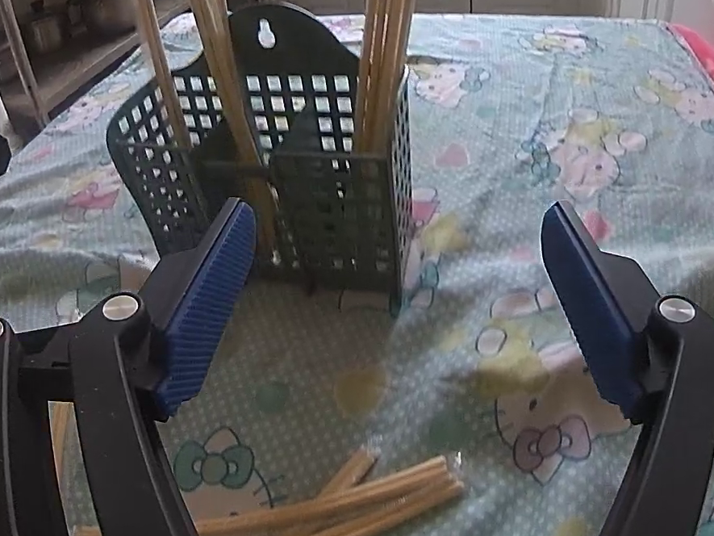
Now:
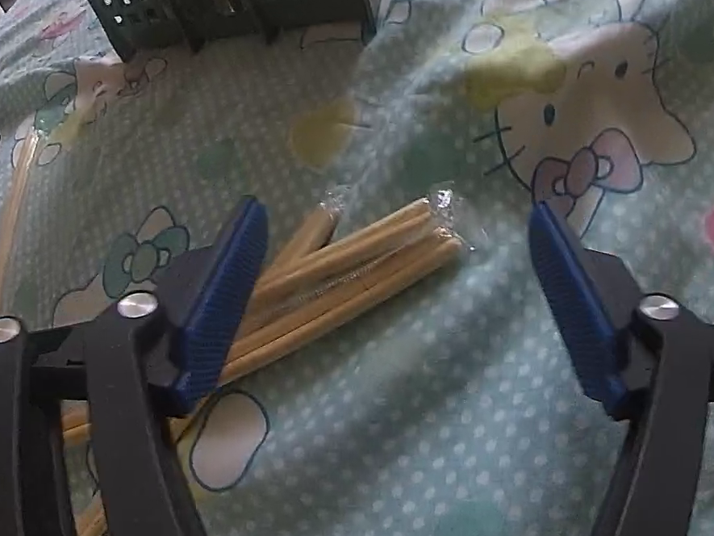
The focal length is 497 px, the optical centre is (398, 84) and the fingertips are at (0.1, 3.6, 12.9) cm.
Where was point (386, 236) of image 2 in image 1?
[413, 481]
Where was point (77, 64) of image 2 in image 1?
[121, 261]
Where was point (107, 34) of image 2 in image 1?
[152, 236]
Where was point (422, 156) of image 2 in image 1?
[441, 426]
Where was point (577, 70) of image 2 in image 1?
[556, 376]
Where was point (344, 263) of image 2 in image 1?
[383, 496]
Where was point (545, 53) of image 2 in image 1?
[536, 364]
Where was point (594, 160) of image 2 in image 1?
[559, 436]
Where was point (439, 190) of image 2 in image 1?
[453, 453]
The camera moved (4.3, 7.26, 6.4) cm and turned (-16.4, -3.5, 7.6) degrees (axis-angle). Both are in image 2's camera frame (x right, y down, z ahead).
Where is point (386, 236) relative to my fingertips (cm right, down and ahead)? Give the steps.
In image 1: (413, 481)
Lens distortion: too large to triangulate
Estimated depth ~ 14.6 cm
Right of the camera = (x - centre x) * depth / focal length = (386 - 398) * 14.6 / 497 = -0.4 cm
Down from the camera = (y - centre y) * depth / focal length = (236 - 84) * 14.6 / 497 = 4.5 cm
Offset = (right, down, depth) - fingertips = (-0.4, 4.5, 14.6) - (0.1, 3.6, 12.9) = (-0.5, 0.9, 1.7) cm
Would closing now pinch that exact spot? maybe
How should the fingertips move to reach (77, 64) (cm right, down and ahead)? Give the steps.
In image 1: (121, 261)
Lens distortion: too large to triangulate
Estimated depth ~ 27.5 cm
Right of the camera ~ -21.0 cm
Down from the camera ~ -1.3 cm
Offset = (right, down, depth) - fingertips = (-21.0, -1.3, 27.5) - (0.1, 3.6, 12.9) = (-21.1, -4.9, 14.6) cm
Would closing now pinch that exact spot? no
